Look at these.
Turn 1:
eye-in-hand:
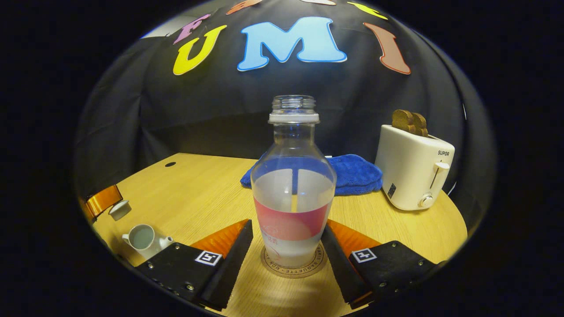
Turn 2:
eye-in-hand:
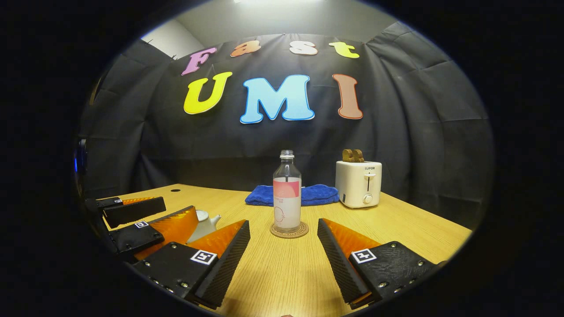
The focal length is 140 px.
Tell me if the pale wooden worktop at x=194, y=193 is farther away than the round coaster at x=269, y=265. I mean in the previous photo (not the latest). Yes.
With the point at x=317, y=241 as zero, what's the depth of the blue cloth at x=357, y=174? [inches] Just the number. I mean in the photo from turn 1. 7.1
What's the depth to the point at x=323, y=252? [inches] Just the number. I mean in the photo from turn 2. 7.6
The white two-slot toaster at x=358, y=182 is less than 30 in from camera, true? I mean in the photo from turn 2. Yes.
